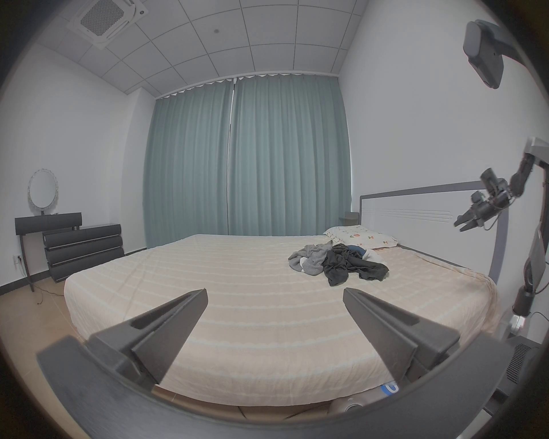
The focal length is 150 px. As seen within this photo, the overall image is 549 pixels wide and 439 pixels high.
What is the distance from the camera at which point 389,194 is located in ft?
3.515

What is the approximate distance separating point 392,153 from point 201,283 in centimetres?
163.1

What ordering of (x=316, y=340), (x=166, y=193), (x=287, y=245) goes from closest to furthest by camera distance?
(x=316, y=340)
(x=287, y=245)
(x=166, y=193)

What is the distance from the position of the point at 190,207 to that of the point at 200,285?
1.805 m

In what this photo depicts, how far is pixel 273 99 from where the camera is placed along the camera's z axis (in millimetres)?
1836

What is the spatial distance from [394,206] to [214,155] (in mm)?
2212

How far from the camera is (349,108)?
163.7cm

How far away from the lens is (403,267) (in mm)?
612

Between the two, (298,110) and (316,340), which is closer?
(316,340)

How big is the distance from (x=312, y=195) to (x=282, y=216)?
1.611ft

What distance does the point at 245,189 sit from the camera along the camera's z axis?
1.963 meters

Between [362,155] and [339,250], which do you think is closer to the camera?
[339,250]

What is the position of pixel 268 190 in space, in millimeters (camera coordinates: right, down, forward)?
(-61, -382, 1948)

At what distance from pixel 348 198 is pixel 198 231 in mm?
2222

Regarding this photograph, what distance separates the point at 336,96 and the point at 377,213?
1.912 m

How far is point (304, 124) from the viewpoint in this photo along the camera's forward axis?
1.850 metres

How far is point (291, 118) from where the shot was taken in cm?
185.0

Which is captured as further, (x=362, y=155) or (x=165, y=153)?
(x=165, y=153)

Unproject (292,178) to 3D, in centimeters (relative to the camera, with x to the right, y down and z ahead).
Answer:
(25.0, -54.1, 192.0)

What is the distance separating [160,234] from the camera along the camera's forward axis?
209.1cm

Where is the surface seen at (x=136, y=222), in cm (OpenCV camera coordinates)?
(-231.8, 6.5, 195.7)

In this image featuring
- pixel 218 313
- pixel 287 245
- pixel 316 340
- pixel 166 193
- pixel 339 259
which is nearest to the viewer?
pixel 316 340

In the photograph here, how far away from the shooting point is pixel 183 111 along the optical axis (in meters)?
1.914
